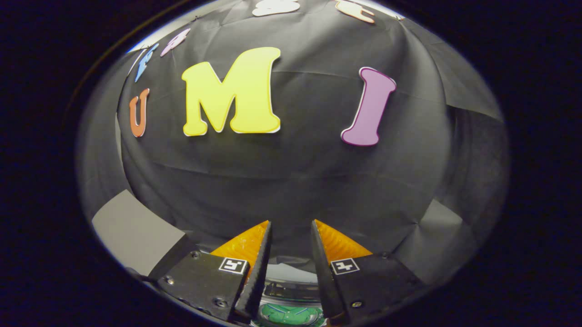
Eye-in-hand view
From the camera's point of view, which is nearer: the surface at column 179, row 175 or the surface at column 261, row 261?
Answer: The surface at column 261, row 261 is in front.
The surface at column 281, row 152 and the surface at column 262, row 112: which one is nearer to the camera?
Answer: It's the surface at column 262, row 112.
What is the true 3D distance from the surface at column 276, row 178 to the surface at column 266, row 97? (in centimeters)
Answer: That's roughly 30.5cm.
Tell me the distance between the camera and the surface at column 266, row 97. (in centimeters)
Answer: Approximately 37.0cm.
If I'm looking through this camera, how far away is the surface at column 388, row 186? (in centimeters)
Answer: Estimated at 46.4cm.
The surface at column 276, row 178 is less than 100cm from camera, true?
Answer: Yes
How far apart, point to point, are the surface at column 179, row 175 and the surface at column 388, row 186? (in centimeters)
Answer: Close to 91.8cm.
